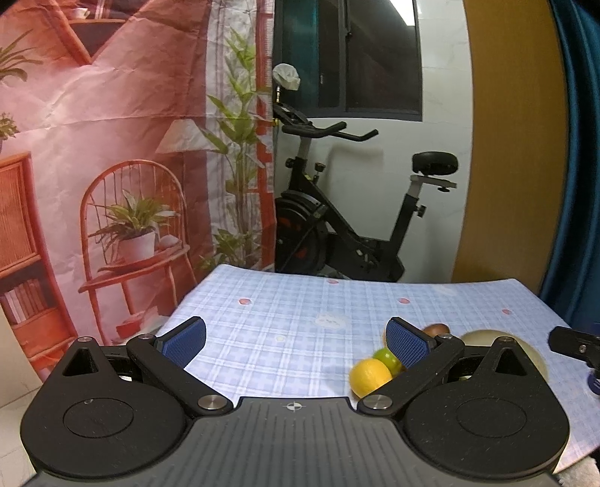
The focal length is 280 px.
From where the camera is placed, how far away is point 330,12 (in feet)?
4.46

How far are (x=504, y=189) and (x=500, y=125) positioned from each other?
18.2 centimetres

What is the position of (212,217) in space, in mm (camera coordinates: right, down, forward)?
(-334, -128, 1078)

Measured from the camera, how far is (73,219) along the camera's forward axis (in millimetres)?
613

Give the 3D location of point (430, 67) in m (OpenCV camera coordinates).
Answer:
(0.672, -0.907, 1.053)

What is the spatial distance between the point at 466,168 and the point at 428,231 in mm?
393

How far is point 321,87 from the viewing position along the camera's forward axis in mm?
1590

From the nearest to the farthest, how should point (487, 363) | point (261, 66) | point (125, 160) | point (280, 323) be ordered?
point (487, 363) < point (280, 323) < point (125, 160) < point (261, 66)

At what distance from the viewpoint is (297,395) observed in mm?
352

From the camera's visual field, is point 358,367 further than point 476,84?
No

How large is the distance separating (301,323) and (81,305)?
69.8 cm

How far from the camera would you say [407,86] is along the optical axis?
1247mm

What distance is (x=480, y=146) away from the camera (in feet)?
2.03

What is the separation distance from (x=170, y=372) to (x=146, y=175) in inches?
35.26

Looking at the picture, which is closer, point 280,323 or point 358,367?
point 358,367

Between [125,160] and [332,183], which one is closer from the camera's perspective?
[125,160]

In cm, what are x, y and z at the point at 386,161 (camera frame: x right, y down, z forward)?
(47.8, -46.6, 136.9)

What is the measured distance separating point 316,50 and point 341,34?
0.24 metres

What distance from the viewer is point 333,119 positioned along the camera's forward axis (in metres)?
1.47

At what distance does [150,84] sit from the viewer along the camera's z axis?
699 millimetres

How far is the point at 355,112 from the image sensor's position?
1.47 metres

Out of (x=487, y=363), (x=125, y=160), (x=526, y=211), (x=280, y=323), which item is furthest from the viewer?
(x=125, y=160)

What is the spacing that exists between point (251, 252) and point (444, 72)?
132.1 cm
